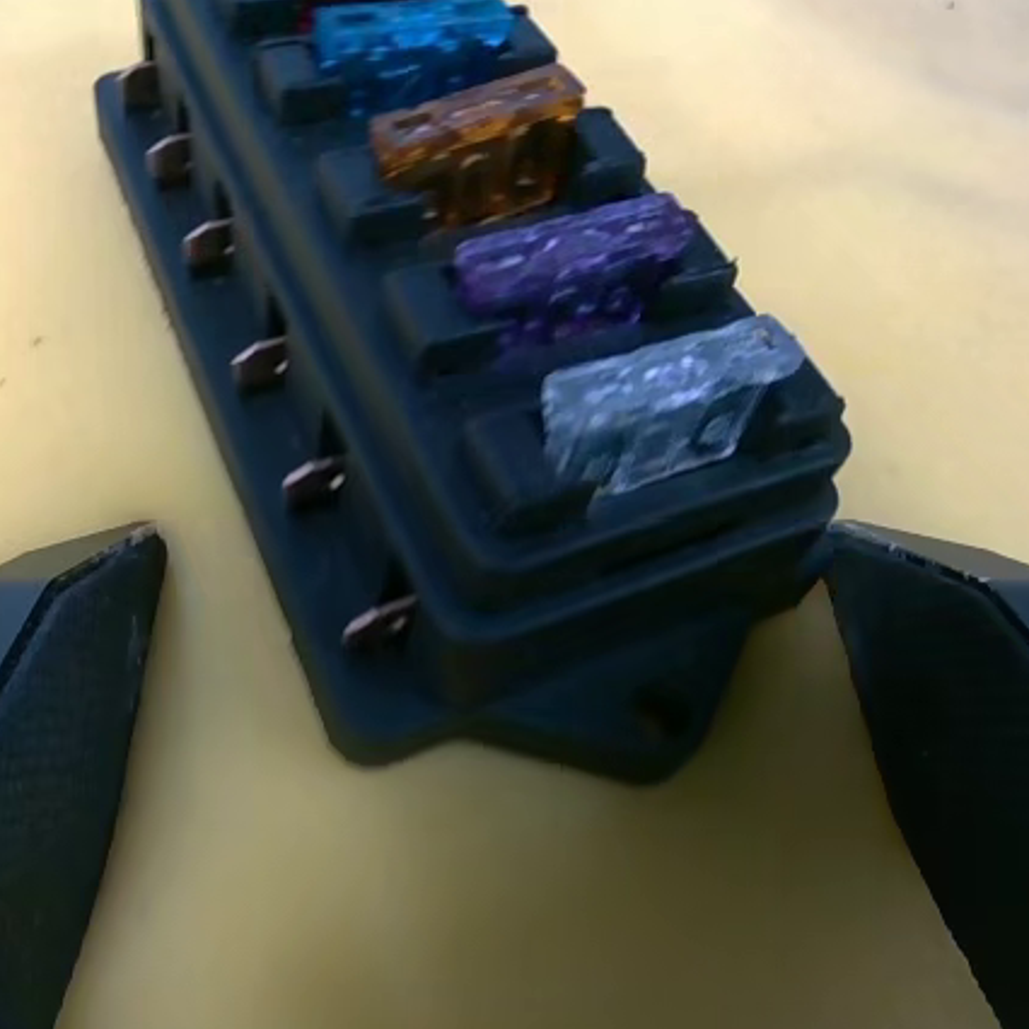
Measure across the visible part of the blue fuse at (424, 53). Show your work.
True size ≈ 1.9 cm
Edges: (318, 63), (504, 46)
Apparent size = sqrt((504 - 318)^2 + (63 - 46)^2) = 187 px
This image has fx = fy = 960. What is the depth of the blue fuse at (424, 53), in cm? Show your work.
Depth = focal length * true size / apparent size = 960 * 1.9 / 187 = 9.8 cm
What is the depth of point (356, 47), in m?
0.10
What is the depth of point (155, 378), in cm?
11.6
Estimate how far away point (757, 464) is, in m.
0.08
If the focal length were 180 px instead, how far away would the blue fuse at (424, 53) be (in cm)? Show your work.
Depth = focal length * true size / apparent size = 180 * 1.9 / 187 = 1.8 cm
